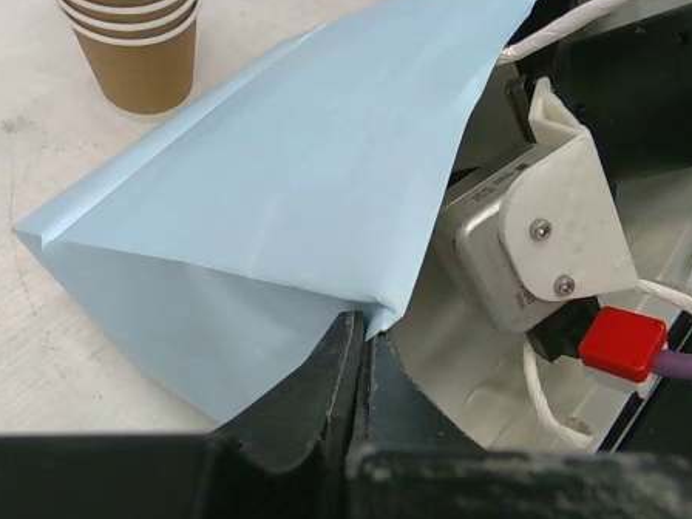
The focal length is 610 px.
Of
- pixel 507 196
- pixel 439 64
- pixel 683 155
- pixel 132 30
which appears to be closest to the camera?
pixel 507 196

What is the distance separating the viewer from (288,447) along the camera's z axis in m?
0.073

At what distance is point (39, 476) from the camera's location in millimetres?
33

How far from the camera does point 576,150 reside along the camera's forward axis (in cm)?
15.7

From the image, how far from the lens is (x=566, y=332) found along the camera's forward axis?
0.176m

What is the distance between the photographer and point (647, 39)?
0.633 feet

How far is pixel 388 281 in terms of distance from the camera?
0.465ft

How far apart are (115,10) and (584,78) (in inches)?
10.66

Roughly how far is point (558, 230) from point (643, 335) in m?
0.037

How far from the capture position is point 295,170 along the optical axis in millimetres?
193

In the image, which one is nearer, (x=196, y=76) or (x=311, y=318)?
(x=311, y=318)

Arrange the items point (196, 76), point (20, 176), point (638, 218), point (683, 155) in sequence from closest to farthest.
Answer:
point (683, 155)
point (638, 218)
point (20, 176)
point (196, 76)

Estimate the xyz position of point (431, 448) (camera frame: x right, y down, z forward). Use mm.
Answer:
(10, 23, 73)

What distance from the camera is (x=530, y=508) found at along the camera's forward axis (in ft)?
0.100

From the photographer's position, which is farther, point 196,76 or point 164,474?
point 196,76

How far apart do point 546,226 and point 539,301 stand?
2.3 centimetres

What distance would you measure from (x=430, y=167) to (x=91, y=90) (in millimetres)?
388

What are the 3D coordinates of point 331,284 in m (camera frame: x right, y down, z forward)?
(-0.003, 0.006, 0.154)

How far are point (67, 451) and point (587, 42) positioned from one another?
0.694ft

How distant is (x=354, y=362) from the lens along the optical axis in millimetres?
111

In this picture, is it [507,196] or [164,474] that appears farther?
[507,196]

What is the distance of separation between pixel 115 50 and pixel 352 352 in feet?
1.101

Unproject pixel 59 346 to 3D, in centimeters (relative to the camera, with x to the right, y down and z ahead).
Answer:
(-17.2, 5.3, 37.5)
